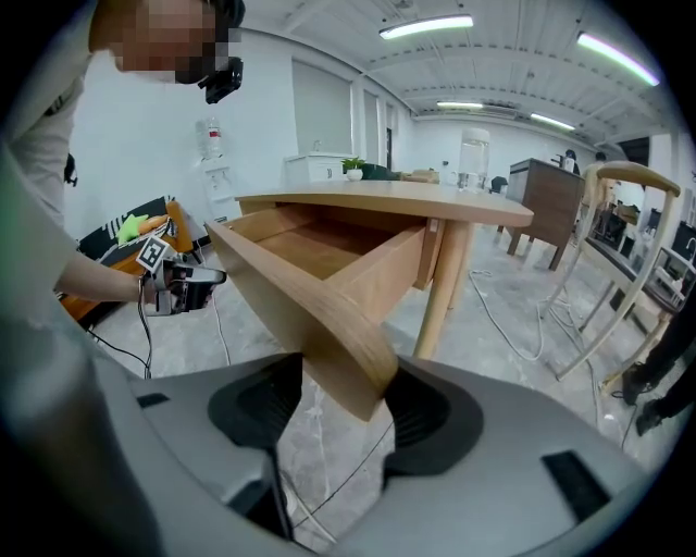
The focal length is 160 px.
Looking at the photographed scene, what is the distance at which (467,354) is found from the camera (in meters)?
0.44

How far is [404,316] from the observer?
59.6cm

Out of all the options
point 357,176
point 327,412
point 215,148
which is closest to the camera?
point 327,412

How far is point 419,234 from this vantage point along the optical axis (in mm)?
176

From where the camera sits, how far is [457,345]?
18.55 inches

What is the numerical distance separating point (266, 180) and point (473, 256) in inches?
93.98

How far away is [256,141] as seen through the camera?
1543 mm

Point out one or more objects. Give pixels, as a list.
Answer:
- wooden chair (619, 273)

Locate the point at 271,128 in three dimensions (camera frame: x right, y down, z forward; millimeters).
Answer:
(-981, -1883, 1601)

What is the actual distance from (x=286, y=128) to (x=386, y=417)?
290.0 cm

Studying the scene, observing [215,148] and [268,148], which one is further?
[268,148]

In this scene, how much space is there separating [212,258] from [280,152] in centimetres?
165.1

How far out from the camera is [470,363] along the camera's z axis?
408 mm

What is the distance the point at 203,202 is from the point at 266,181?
0.83 metres

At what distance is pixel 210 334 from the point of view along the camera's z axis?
0.55 m

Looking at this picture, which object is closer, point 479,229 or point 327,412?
point 327,412

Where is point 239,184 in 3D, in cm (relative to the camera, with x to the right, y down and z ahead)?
(-128.0, -107.5, 161.6)

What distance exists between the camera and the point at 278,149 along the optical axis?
179.7 centimetres
